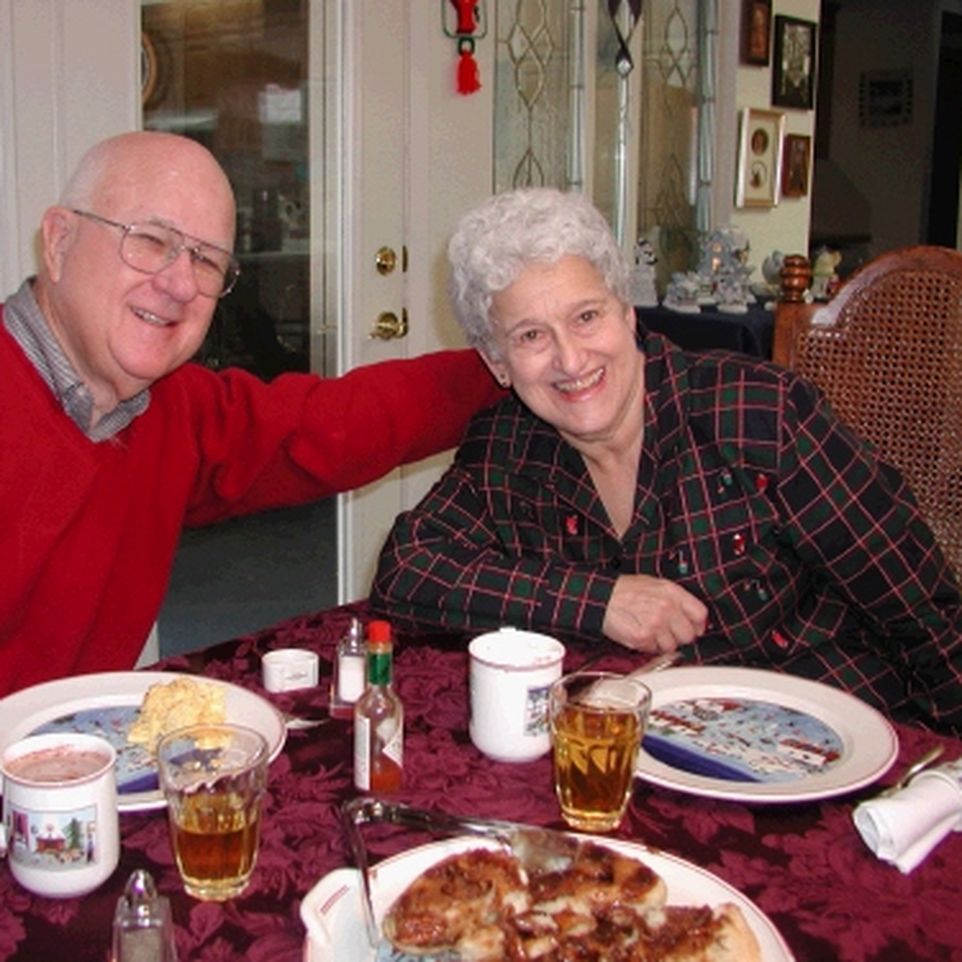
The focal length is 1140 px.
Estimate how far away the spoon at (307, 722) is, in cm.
110.9
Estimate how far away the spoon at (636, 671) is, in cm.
125.4
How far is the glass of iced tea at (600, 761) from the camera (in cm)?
92.7
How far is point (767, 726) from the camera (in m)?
1.07
